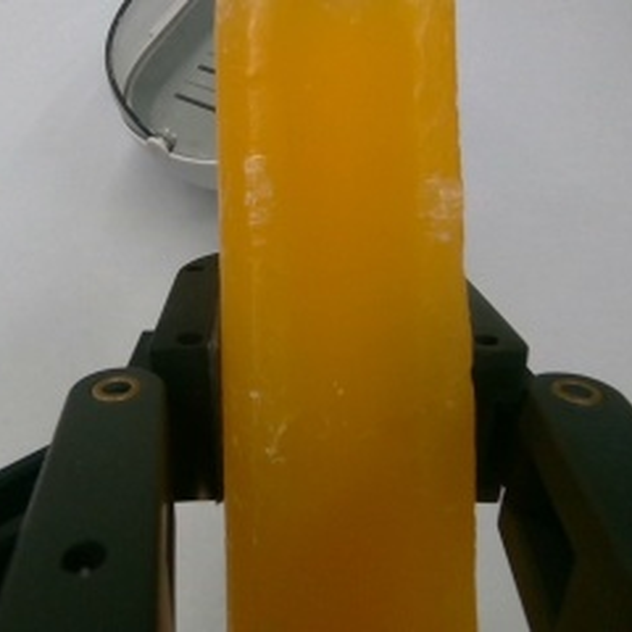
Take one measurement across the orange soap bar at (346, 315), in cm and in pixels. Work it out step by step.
Real span ≈ 3.3 cm
Edge pixels: (221, 318), (466, 313)
Span in the image = √((466 - 221)² + (318 - 313)²) = 245 px
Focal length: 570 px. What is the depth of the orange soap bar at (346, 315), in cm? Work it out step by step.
Distance = focal length × real span / span in the image = 570 × 3.3 / 245 = 7.7 cm
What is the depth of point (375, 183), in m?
0.076
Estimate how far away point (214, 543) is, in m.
0.212
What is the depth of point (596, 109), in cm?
25.3
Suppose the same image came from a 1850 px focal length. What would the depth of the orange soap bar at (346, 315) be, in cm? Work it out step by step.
Distance = focal length × real span / span in the image = 1850 × 3.3 / 245 = 24.9 cm
